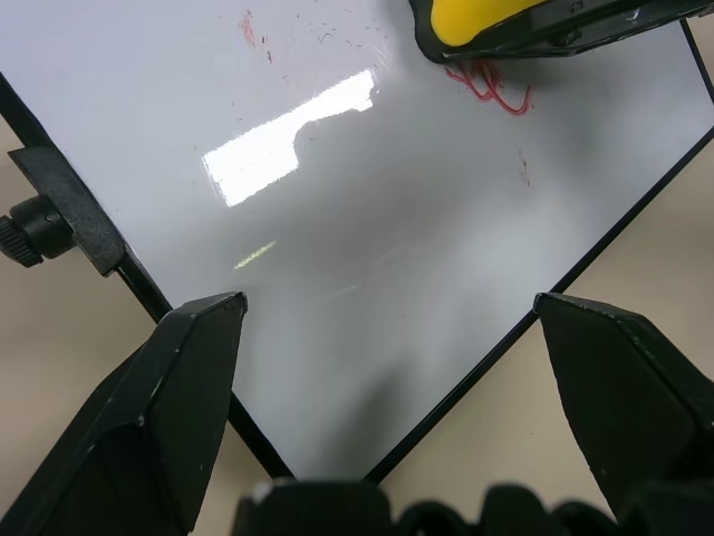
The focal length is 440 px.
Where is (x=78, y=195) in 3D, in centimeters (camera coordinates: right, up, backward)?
(-6.1, 1.6, -9.6)

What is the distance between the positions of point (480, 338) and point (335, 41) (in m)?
0.106

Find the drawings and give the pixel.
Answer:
(491, 92)

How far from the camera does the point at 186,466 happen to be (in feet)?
0.226

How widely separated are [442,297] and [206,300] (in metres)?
0.078

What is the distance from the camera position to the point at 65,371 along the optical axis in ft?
0.345

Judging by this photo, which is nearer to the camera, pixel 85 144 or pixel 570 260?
pixel 85 144

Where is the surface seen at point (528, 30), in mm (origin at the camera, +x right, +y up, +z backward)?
(52, 73, -133)

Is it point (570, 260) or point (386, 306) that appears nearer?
point (386, 306)

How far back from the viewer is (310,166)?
128mm

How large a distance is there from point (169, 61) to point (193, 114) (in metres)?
0.014

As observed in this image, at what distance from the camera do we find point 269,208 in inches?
4.78

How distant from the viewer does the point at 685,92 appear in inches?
8.51

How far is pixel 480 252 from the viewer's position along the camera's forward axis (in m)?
0.153

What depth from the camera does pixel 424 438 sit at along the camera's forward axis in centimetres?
13.7

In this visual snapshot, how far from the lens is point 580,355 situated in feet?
0.287

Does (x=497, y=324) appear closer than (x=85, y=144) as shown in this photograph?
No

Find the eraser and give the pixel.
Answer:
[475, 17]

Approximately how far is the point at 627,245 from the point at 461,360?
0.328 ft
